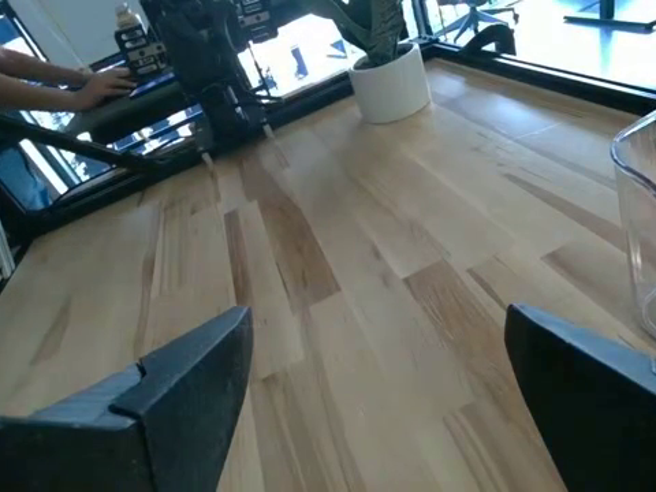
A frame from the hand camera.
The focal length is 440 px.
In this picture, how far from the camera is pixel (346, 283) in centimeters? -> roughly 36.3 centimetres
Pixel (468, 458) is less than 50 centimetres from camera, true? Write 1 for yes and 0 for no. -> 1
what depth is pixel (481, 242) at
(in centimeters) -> roughly 34.4 centimetres
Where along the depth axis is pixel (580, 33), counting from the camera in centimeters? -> roughly 300.3 centimetres
